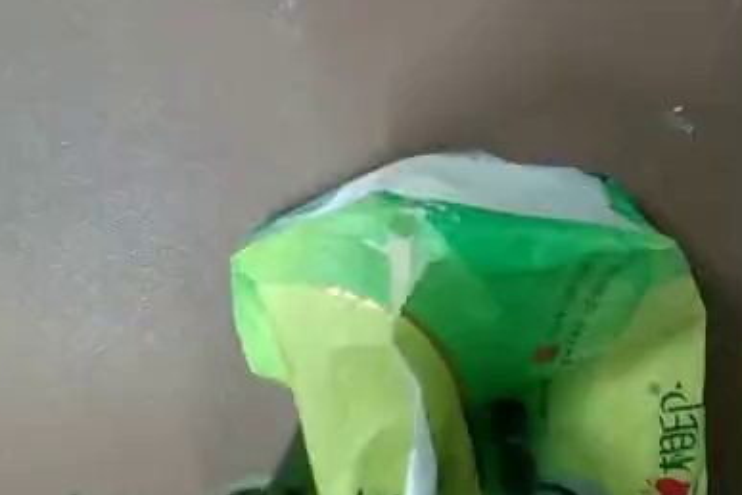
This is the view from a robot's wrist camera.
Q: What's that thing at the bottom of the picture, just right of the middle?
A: A crumpled green plastic packet
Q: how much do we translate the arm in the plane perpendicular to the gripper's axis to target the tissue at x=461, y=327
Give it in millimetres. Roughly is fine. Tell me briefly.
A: About 8 millimeters right and 31 millimeters up.
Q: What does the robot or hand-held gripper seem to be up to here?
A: It seems to be picking up or handling a crumpled plastic packet.
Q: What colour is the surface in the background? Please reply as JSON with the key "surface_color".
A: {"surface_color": "brown"}
